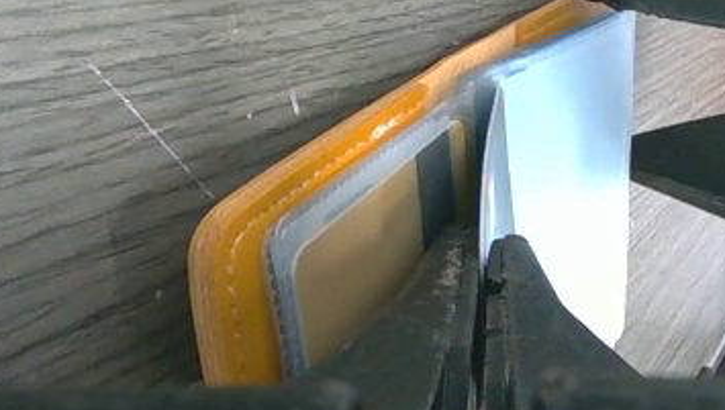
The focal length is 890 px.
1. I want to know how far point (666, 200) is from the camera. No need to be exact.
Somewhere near 30 centimeters.
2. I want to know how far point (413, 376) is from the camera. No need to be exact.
Somewhere near 9 centimeters.
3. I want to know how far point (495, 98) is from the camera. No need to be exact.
Somewhere near 16 centimeters.
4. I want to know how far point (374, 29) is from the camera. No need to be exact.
Somewhere near 14 centimeters.
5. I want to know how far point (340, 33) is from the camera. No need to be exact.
Somewhere near 13 centimeters.
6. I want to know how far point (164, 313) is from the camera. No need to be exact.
Somewhere near 11 centimeters.
